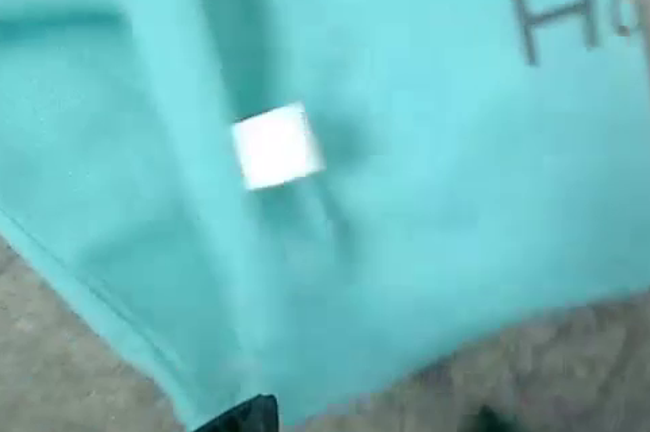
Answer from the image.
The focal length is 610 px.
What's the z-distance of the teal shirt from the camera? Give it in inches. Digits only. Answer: 7.2
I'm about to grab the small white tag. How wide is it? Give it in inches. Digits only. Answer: 0.8
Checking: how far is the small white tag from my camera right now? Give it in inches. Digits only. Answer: 6.6
